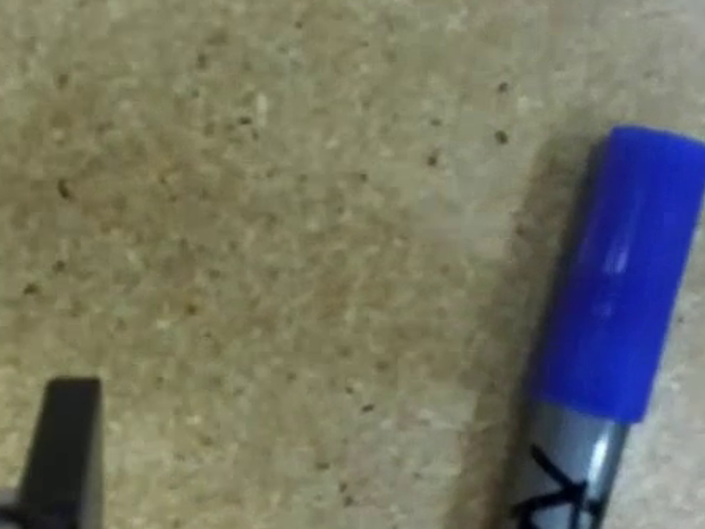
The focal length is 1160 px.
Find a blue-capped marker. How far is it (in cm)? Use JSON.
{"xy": [612, 304], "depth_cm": 18.5}
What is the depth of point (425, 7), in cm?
18.9
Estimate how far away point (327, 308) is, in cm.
19.2
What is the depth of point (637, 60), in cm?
19.7
